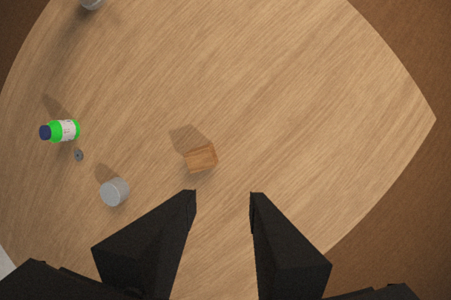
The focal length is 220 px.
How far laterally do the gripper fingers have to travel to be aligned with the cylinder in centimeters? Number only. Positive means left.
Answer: 22.8
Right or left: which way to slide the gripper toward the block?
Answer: left
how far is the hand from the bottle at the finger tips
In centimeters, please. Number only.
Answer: 41.0
